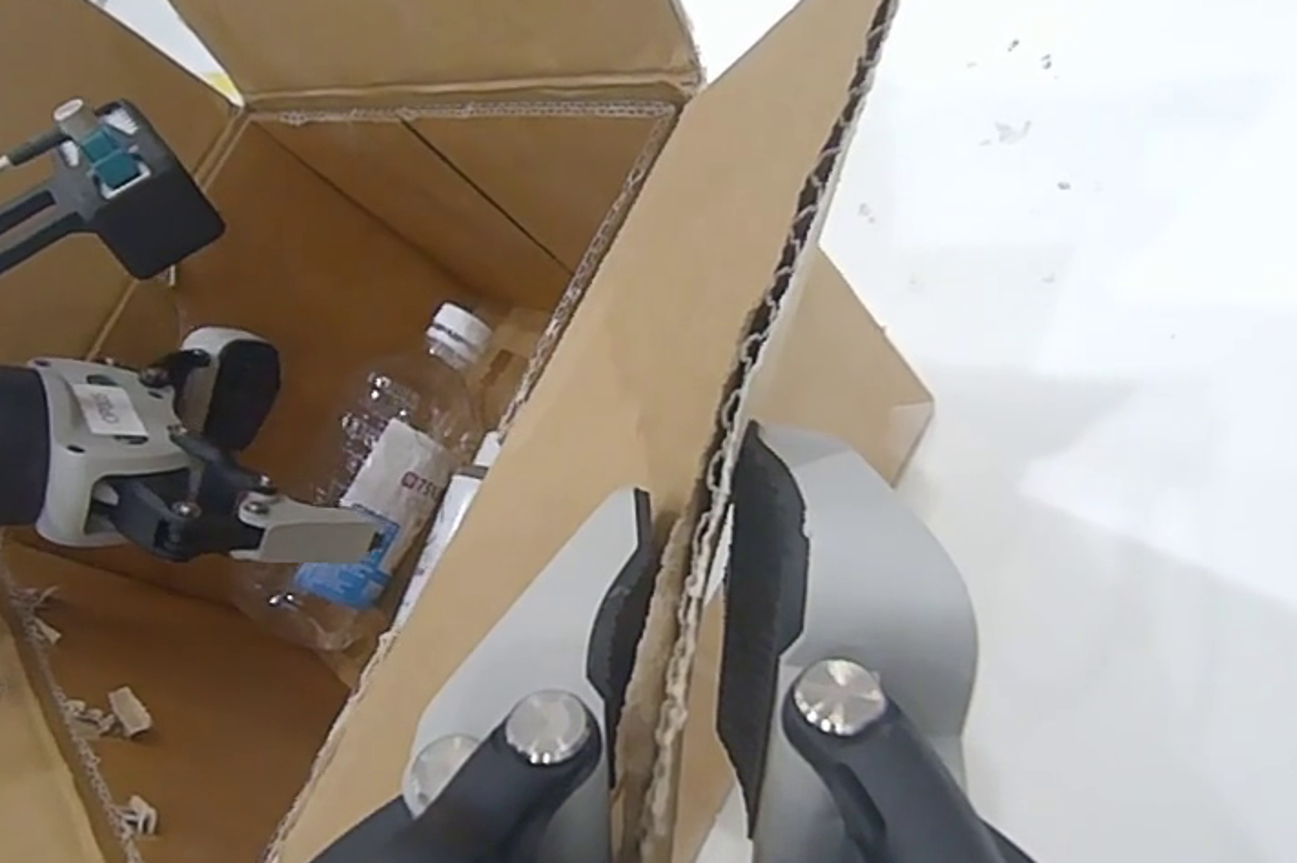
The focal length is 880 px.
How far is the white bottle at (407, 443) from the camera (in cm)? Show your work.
Actual span ≈ 17.7 cm
Edge pixels: (283, 636), (483, 325)
Span in pixels = √((483 - 283)² + (636 - 325)²) = 370 px
Distance = focal length × actual span / span in pixels = 880 × 17.7 / 370 = 42.1 cm
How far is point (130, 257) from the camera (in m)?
0.280
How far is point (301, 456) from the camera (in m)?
0.419
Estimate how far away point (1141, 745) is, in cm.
23.9
